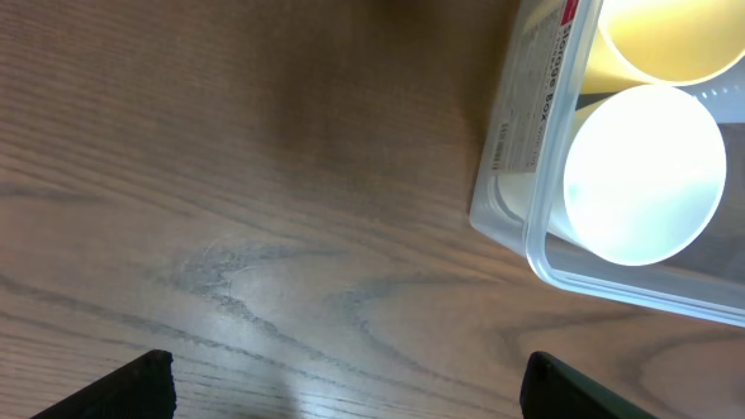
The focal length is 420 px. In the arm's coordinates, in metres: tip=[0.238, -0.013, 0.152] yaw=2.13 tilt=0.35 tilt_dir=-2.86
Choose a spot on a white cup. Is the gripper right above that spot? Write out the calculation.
White cup: pixel (639, 187)
Spot straight below the gripper: (314, 255)
Gap right in the image ≈ 0.143 m
Gap up in the image ≈ 0.045 m
Image right, in the arm's axes = (cos(yaw), sin(yaw)) = (cos(2.13), sin(2.13)) = (-0.531, 0.848)
Image up, in the arm's axes = (-sin(yaw), cos(yaw)) = (-0.848, -0.531)
Move = gap right × image right + gap up × image up = 0.143 × (-0.531, 0.848) + 0.045 × (-0.848, -0.531) = (-0.114, 0.097) m
Target = tip + move = (0.238, -0.013) + (-0.114, 0.097) = (0.124, 0.084) m
Distance to move = √((-0.114)² + 0.097²) = 0.150 m
Lined up (within 0.02 m)? 0.150 ≥ 0.02, so no
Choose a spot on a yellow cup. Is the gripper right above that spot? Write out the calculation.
Yellow cup: pixel (667, 42)
Spot straight below the gripper: (314, 255)
Gap right in the image ≈ 0.162 m
Gap up in the image ≈ 0.113 m
Image right, in the arm's axes = (cos(yaw), sin(yaw)) = (cos(2.13), sin(2.13)) = (-0.531, 0.848)
Image up, in the arm's axes = (-sin(yaw), cos(yaw)) = (-0.848, -0.531)
Move = gap right × image right + gap up × image up = 0.162 × (-0.531, 0.848) + 0.113 × (-0.848, -0.531) = (-0.182, 0.077) m
Target = tip + move = (0.238, -0.013) + (-0.182, 0.077) = (0.056, 0.064) m
Distance to move = √((-0.182)² + 0.077²) = 0.198 m
Lined up (within 0.02 m)? 0.198 ≥ 0.02, so no
